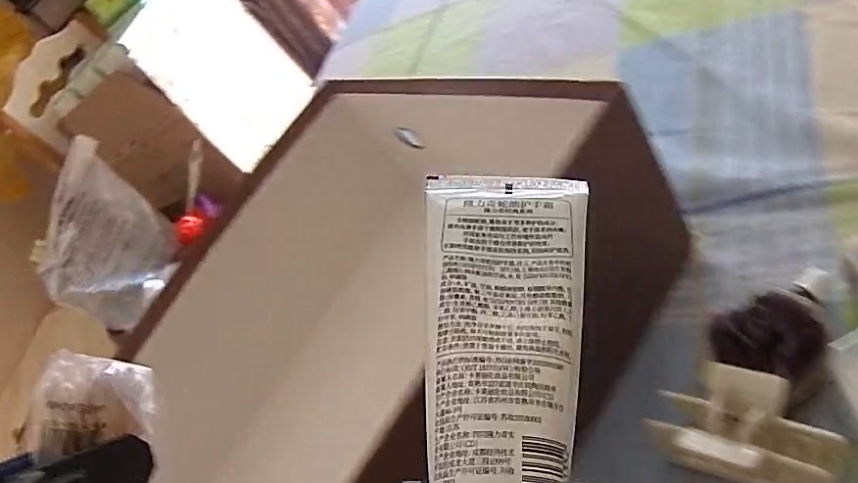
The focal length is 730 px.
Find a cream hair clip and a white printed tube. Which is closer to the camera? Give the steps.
Cream hair clip: at (746, 443), depth ≈ 28.0 cm
White printed tube: at (506, 325), depth ≈ 13.2 cm
Compare the depths: 13.2 < 28.0
Closer to the camera: white printed tube
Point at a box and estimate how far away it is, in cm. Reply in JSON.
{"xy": [639, 237], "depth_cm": 35.6}
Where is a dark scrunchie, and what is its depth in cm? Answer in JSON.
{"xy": [771, 335], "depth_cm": 30.4}
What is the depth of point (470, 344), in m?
0.133
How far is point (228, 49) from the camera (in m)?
1.371
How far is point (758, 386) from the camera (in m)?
0.286
